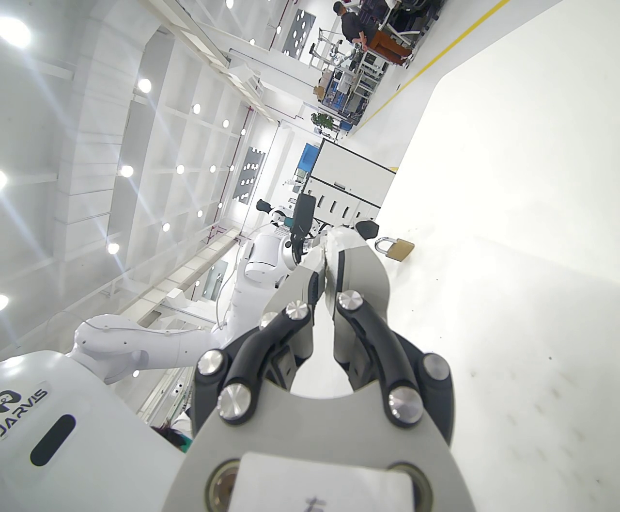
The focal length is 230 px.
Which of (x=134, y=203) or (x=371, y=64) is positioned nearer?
(x=134, y=203)

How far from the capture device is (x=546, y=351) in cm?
17.2

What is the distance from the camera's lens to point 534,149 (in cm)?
25.1

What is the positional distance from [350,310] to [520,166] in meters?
0.31

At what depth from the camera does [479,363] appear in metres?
0.22

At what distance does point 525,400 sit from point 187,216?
21.211ft

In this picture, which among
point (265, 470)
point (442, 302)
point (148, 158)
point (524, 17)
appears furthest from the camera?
point (148, 158)

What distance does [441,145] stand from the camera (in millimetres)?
448

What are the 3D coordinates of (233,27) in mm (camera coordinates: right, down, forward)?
(-1745, -4482, 4533)

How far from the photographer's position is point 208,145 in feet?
17.59

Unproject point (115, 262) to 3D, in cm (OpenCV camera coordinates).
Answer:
(-364.9, 33.7, 395.3)

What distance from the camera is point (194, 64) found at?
13.340 ft

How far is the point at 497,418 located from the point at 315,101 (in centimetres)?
620.0

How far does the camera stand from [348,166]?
240.7 centimetres

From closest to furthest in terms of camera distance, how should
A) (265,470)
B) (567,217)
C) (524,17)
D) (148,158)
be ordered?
(265,470) → (567,217) → (524,17) → (148,158)

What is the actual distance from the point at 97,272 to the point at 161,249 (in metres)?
1.54

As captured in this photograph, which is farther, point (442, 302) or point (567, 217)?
point (442, 302)

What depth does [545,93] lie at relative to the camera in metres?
0.26

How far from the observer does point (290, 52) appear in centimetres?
572.0

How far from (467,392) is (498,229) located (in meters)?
0.18

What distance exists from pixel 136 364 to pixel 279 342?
0.62 meters

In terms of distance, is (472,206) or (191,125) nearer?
(472,206)

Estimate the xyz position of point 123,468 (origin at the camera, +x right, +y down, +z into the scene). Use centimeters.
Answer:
(-26.9, 31.0, 27.5)
